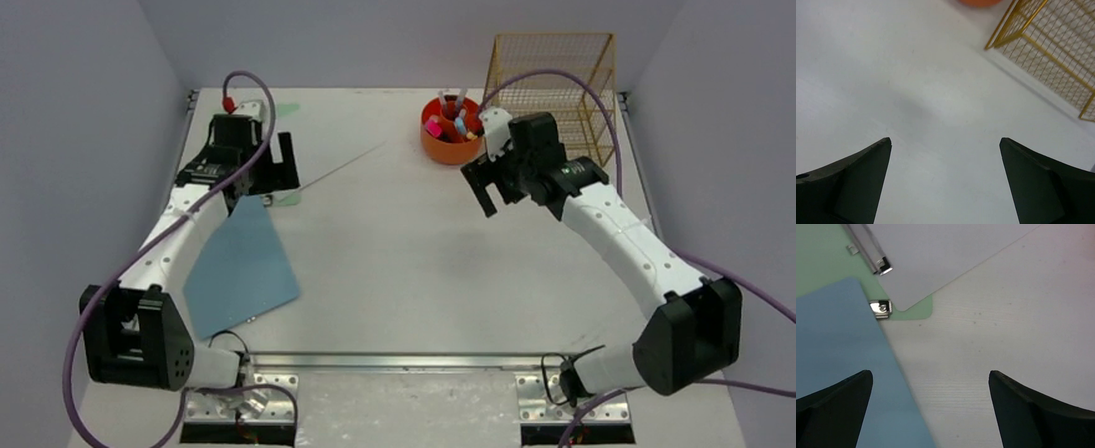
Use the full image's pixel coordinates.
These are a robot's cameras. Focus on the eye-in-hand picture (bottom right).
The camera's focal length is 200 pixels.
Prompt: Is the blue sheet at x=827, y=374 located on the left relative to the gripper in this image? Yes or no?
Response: Yes

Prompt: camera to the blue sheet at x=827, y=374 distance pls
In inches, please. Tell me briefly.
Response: Somewhere near 11.5 inches.

